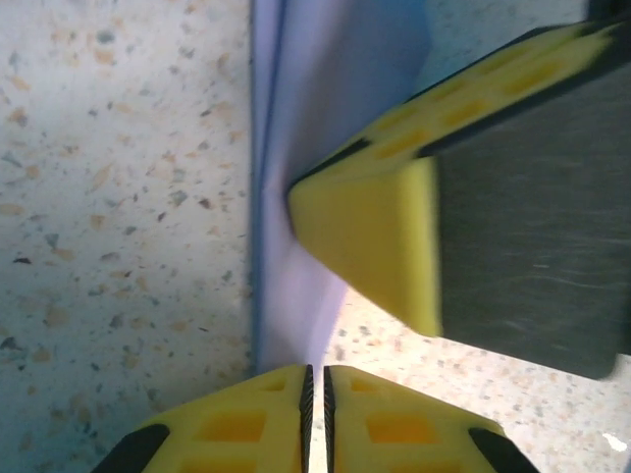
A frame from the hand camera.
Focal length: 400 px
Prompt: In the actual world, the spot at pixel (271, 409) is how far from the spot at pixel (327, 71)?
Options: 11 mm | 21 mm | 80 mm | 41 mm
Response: 80 mm

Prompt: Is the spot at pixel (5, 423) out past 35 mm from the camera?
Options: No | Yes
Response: Yes

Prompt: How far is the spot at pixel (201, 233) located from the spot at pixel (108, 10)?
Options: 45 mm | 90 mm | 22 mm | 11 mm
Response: 45 mm

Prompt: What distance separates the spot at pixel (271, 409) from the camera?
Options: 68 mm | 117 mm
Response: 68 mm

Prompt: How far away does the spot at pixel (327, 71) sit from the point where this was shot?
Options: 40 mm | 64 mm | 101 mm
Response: 101 mm

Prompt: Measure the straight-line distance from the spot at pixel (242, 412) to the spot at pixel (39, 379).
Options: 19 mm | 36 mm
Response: 36 mm

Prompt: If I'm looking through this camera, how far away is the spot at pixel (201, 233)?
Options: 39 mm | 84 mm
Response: 84 mm

